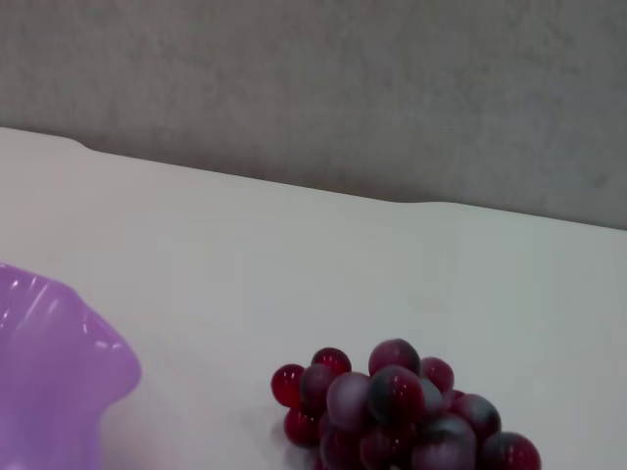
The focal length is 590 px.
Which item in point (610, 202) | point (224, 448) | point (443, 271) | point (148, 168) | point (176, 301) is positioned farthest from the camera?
point (148, 168)

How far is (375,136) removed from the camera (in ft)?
1.802

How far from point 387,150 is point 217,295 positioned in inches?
9.71

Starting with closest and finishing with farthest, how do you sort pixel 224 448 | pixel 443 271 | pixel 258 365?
pixel 224 448 < pixel 258 365 < pixel 443 271

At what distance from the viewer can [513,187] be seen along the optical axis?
535 millimetres

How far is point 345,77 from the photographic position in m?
0.533

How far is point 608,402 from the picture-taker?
0.307 meters

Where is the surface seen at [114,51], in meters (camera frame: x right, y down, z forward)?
(-0.205, -0.184, 0.595)

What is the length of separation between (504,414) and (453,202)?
11.53 inches

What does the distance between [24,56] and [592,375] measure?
2.015 ft

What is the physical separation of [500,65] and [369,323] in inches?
10.30

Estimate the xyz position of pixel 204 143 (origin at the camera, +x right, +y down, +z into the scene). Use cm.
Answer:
(-11.8, -9.5, 60.7)

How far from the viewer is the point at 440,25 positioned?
1.610 ft

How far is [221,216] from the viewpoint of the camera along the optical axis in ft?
1.612

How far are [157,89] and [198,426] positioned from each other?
41.2cm

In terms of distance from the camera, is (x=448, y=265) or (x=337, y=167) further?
(x=337, y=167)

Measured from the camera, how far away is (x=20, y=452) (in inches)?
9.41

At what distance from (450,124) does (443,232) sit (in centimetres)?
10.2

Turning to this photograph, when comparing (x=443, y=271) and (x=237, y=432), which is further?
(x=443, y=271)

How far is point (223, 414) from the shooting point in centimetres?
28.4

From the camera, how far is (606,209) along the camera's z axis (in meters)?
0.520

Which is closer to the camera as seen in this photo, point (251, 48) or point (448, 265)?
point (448, 265)

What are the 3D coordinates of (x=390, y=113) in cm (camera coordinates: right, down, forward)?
(6.3, -11.1, 53.5)
